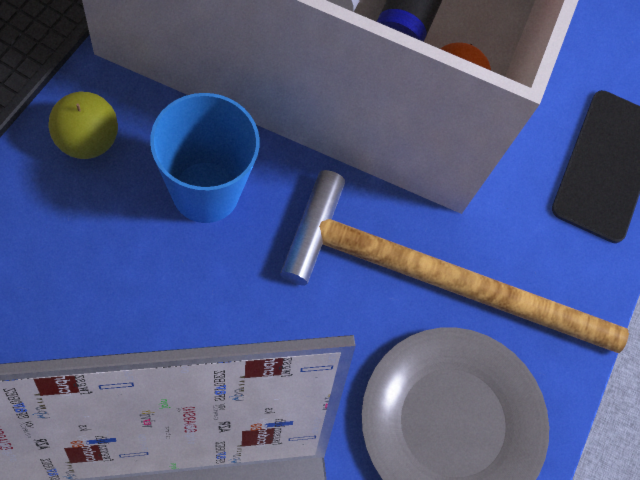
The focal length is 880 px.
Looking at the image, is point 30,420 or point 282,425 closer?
point 30,420

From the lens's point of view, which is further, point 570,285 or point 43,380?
point 570,285

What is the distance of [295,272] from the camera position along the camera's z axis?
79.7 cm

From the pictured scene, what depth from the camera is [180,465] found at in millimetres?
725

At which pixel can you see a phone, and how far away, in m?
[603,170], 0.893 m

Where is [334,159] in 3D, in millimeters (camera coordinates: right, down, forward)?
(14, -80, 871)

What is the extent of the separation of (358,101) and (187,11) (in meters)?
0.16

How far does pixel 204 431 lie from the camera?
66.7cm

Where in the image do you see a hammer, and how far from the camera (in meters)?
(430,270), 0.815 meters

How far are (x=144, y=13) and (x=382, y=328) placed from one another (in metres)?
0.35

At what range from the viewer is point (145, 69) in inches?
34.06

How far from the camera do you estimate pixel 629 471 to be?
1602 millimetres

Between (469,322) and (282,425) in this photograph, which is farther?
(469,322)

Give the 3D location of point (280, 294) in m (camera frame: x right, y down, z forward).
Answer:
(-0.037, 0.051, 0.816)

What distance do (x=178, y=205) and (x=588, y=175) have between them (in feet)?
1.35

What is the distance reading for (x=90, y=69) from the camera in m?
0.87

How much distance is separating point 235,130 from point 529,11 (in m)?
0.38

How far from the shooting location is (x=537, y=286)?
84.9 cm

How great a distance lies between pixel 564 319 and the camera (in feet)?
2.67
